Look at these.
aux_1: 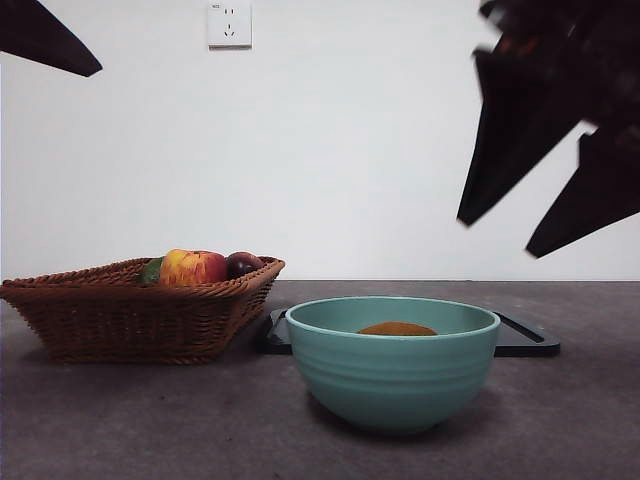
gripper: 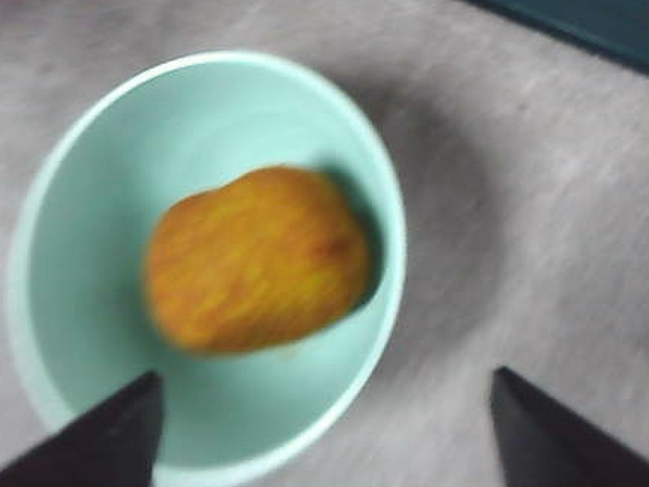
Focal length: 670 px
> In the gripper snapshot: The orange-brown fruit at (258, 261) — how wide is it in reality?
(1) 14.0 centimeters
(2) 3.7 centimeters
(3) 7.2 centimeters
3
